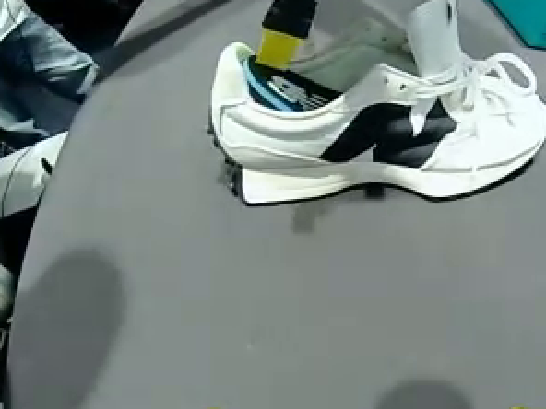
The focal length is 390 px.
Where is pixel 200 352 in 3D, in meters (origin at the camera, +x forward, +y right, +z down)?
(0.267, -0.056, 0.104)

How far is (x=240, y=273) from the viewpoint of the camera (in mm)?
298

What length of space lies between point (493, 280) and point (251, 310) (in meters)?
0.183

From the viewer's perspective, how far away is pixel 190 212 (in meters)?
0.343

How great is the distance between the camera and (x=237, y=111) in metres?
0.270

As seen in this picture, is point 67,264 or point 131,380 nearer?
point 131,380

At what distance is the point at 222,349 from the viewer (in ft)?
0.871

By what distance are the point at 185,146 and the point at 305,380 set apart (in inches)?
10.24

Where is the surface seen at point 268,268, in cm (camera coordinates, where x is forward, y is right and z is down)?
(29.6, -0.4, 4.8)

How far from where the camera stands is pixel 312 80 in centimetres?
29.8

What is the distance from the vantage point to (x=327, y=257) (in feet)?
0.959

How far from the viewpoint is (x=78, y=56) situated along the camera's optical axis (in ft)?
3.839

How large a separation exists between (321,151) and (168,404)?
0.698 feet

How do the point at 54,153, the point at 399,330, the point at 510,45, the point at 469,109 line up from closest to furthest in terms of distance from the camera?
1. the point at 399,330
2. the point at 469,109
3. the point at 510,45
4. the point at 54,153

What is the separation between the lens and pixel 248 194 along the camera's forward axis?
12.91 inches

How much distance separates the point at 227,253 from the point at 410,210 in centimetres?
15.1

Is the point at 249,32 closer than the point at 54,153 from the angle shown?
Yes

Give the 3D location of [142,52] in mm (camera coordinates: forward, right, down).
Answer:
(549, -207, -236)

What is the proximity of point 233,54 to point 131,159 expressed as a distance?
0.190 meters

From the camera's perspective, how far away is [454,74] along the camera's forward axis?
0.815ft

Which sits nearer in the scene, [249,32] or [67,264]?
[67,264]

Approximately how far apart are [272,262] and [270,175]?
0.069 meters

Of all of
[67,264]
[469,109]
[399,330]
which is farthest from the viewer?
[67,264]
